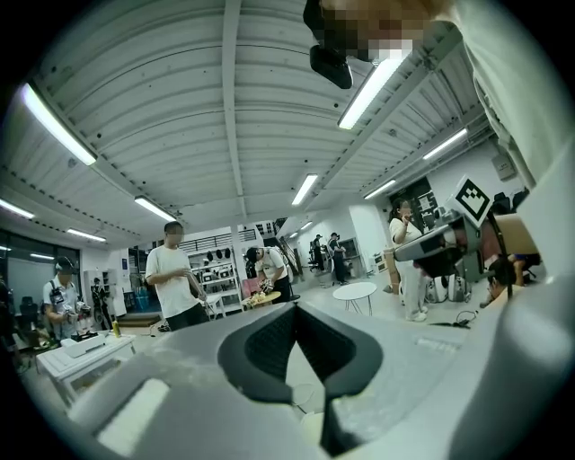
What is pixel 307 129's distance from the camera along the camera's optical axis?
1665 millimetres

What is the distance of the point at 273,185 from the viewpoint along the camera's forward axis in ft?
9.96

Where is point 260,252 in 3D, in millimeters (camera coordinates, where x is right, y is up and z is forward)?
(-468, -320, 2099)

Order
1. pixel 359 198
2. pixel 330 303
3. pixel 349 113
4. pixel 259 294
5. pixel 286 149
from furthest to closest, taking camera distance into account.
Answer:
pixel 359 198 → pixel 330 303 → pixel 286 149 → pixel 259 294 → pixel 349 113

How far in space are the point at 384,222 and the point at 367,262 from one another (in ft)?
5.67

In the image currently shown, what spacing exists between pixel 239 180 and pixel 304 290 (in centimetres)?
370.8

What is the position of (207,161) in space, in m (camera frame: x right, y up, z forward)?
(-1.284, 1.096, 1.785)

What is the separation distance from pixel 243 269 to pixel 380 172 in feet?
16.10

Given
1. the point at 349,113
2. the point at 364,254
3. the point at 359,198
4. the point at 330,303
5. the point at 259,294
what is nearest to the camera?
the point at 349,113

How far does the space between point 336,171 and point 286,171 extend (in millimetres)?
1062

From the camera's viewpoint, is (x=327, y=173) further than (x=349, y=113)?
Yes

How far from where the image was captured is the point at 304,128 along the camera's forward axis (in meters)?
1.63

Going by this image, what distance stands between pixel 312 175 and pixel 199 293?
229.4cm

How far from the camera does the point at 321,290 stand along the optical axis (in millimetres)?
3767

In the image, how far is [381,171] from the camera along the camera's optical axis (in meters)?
3.18

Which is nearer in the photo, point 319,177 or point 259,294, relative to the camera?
point 259,294

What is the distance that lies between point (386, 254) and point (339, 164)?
195.8cm

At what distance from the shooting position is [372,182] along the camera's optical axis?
12.516 feet

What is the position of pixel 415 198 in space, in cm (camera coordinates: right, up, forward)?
(440.6, 119.2, 374.2)

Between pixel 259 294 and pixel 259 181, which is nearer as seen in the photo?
pixel 259 294

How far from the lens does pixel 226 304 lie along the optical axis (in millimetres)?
3590

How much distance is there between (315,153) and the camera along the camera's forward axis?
221.4 cm

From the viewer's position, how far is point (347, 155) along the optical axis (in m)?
2.26
